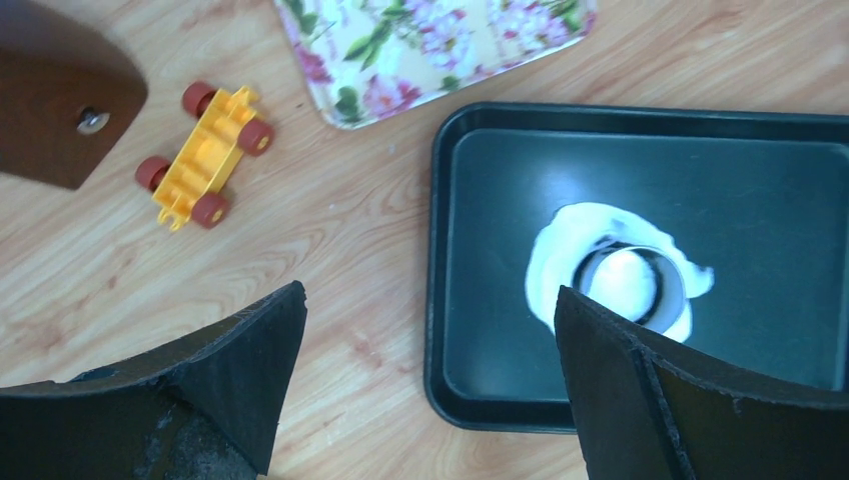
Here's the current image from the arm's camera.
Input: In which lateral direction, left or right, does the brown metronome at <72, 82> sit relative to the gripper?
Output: left
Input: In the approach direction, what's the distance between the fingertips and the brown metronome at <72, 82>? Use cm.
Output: 17.3
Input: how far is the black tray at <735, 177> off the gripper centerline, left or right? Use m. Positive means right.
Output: 0.234
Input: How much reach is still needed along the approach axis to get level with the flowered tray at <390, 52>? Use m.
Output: 0.237
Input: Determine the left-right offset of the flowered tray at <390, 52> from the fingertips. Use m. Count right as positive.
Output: -0.031
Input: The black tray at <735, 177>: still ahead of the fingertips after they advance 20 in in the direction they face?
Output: No.
